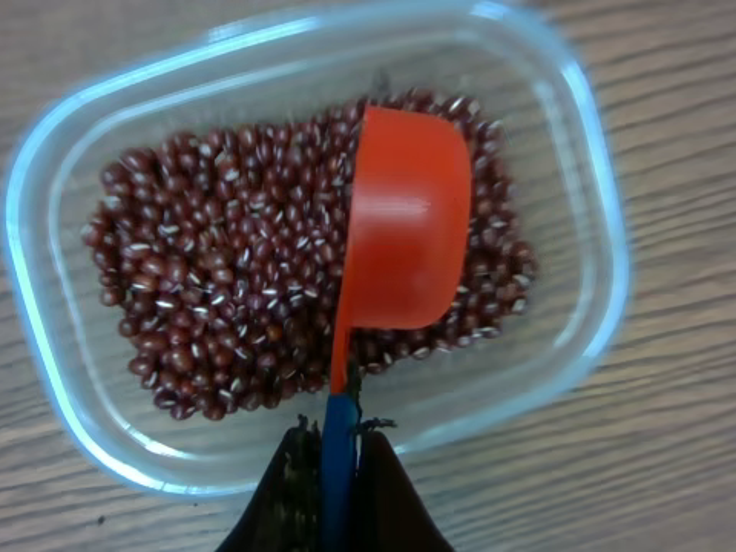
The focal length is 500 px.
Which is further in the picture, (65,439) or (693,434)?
(693,434)

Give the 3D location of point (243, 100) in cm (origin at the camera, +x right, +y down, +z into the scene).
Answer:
(-5.0, -7.0, 19.5)

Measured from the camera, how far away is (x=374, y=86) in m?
0.199

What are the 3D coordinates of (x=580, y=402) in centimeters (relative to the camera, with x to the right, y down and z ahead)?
(9.0, 5.4, 21.5)

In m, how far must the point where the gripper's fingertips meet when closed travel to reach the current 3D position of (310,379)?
0.072

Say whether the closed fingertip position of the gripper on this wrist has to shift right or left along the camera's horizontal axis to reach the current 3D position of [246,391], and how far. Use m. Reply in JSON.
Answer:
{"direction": "left", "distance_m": 0.036}

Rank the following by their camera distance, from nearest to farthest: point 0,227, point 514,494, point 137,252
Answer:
1. point 137,252
2. point 0,227
3. point 514,494

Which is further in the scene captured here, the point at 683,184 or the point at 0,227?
the point at 683,184

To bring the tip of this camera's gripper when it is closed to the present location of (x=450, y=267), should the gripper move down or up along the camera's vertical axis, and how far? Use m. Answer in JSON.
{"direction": "up", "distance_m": 0.036}

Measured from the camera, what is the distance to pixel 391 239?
4.53 inches

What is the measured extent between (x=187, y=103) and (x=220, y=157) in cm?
5.8

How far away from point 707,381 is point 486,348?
10.0 cm

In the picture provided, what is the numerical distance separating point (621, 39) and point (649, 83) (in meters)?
0.022

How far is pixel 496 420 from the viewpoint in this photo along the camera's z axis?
0.211 metres

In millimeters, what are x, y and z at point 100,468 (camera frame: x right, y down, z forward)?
(-108, 77, 196)

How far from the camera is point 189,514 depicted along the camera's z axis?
7.90 inches

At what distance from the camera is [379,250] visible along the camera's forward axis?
0.381 ft

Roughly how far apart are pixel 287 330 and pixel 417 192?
7.1 cm

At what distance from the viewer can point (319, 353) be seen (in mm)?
165

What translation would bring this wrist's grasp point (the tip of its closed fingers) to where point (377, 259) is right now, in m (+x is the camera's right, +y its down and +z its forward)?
(0.006, -0.038, 0.022)

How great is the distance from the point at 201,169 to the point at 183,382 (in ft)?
0.216

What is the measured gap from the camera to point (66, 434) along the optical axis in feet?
0.637

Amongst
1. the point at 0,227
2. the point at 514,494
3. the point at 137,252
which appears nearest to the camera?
the point at 137,252

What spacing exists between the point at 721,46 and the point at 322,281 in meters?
0.199

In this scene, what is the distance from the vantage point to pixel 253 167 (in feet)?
0.506

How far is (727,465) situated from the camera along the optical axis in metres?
0.224

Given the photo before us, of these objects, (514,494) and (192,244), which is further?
(514,494)
